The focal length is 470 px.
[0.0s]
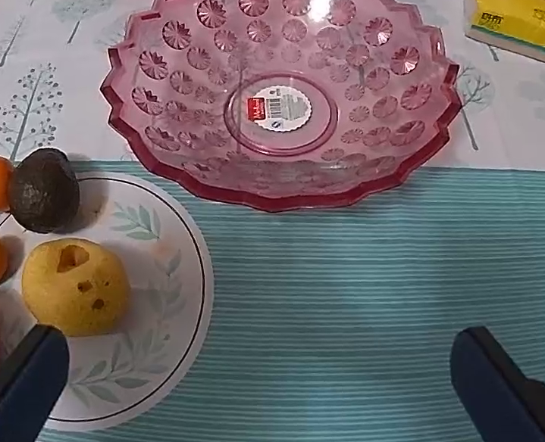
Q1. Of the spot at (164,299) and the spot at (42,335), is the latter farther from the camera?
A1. nope

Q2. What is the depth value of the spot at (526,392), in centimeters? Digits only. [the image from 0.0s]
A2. 8.1

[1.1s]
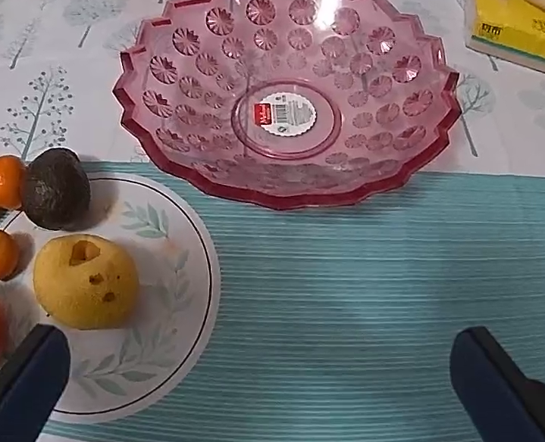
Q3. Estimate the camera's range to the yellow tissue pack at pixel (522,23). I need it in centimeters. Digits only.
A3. 42.3

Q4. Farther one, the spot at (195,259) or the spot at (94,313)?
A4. spot at (195,259)

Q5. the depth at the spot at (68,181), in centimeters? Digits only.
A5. 31.5

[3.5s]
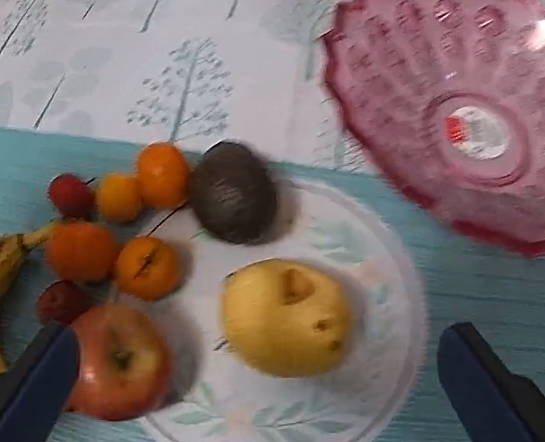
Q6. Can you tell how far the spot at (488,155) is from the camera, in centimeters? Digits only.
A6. 33.7

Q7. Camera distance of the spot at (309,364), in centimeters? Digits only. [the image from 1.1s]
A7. 30.2

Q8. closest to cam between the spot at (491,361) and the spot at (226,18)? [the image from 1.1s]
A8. spot at (491,361)

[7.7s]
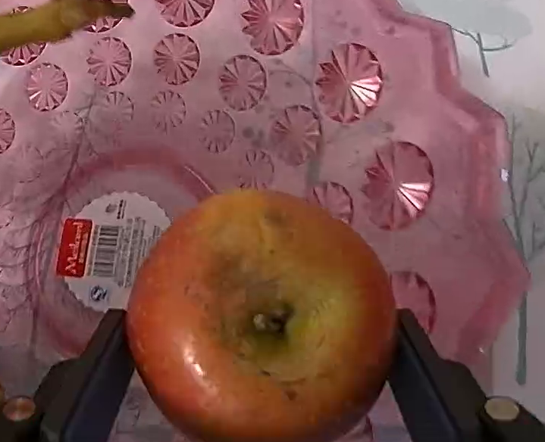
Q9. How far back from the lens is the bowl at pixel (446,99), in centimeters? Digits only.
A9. 13.4

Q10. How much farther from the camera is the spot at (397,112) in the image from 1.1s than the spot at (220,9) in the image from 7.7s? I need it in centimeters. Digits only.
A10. 19.4

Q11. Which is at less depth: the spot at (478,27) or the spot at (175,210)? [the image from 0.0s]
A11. spot at (175,210)

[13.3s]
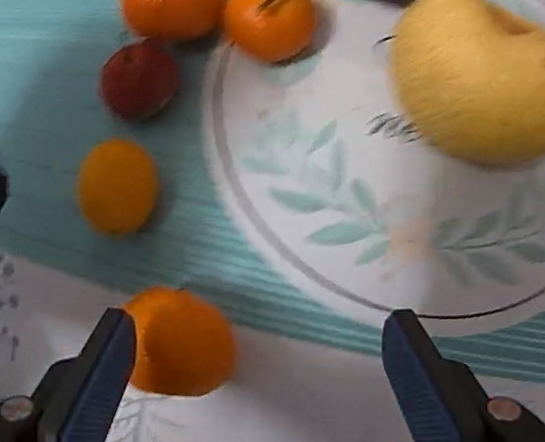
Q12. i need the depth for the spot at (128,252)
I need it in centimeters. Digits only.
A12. 18.2

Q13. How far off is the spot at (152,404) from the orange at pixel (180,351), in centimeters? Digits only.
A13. 4.6

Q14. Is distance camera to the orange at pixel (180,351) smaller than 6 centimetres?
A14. nope

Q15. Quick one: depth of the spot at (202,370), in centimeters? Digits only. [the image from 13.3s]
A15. 13.7

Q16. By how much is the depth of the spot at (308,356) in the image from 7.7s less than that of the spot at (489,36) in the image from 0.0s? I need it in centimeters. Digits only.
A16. 35.2

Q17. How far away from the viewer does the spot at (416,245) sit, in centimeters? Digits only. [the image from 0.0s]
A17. 33.6

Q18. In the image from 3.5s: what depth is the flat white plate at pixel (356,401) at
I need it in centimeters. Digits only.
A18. 26.1

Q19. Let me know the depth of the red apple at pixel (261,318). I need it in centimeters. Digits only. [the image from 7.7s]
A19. 9.0

